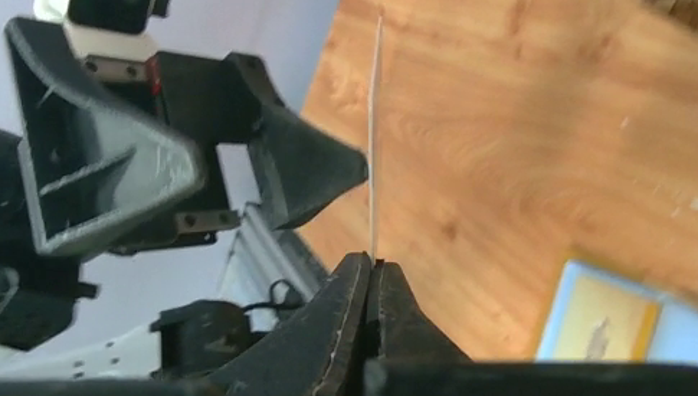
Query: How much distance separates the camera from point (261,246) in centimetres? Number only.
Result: 78.1
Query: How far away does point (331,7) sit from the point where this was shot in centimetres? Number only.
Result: 78.2
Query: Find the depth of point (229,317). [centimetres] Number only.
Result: 53.6
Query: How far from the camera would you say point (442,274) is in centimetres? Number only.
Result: 47.0
